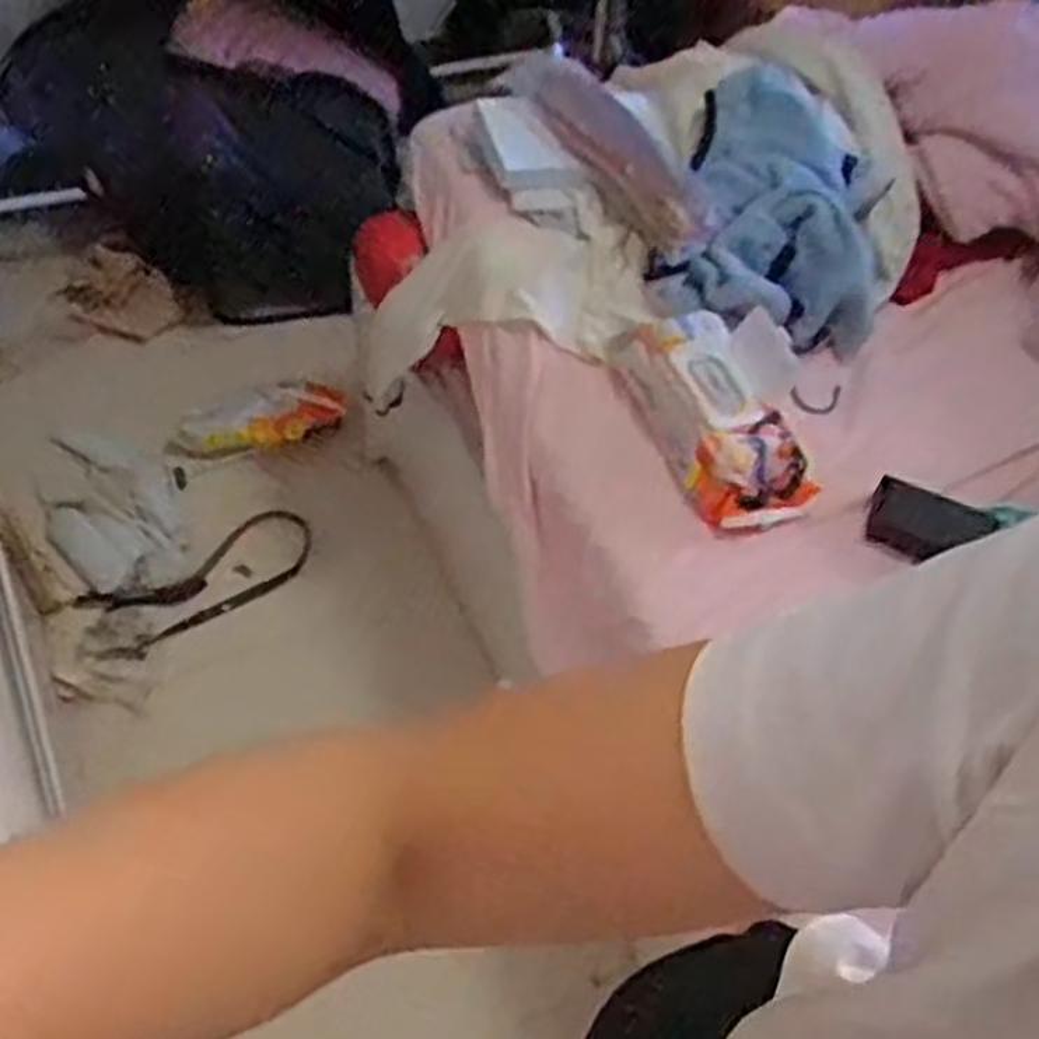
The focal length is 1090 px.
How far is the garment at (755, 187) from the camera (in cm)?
125.8
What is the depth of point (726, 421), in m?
1.046
